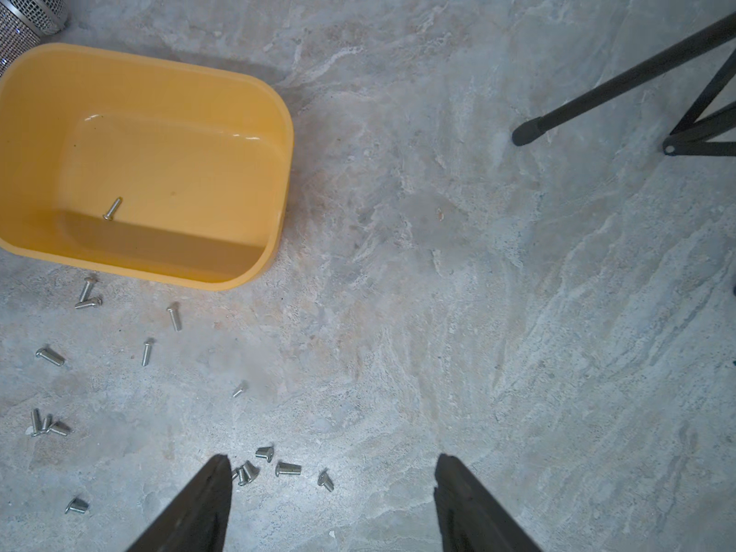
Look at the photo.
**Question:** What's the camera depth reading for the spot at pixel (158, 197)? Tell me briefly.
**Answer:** The camera is 0.295 m from the spot at pixel (158, 197).

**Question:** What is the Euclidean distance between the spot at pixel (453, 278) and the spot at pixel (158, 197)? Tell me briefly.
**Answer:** Around 0.306 m.

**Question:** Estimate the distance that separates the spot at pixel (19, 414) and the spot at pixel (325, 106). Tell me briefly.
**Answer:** 0.421 m or so.

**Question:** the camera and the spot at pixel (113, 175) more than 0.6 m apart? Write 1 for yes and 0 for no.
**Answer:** 0

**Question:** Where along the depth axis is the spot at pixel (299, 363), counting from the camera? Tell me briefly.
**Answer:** Around 0.295 m.

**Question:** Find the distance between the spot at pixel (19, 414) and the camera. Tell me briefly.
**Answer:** About 0.260 m.

